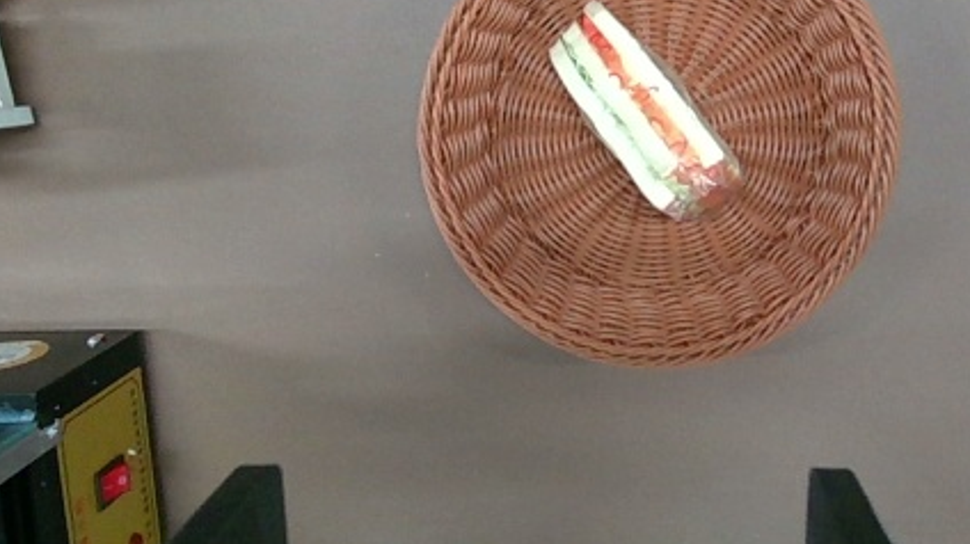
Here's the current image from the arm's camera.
Suppose the picture is rotated 270 degrees counterclockwise. Is the sandwich then in the bottom or top half?
=> bottom
If the image were flipped top to bottom before planning, on which side, left or right, would the sandwich appear?
=> right
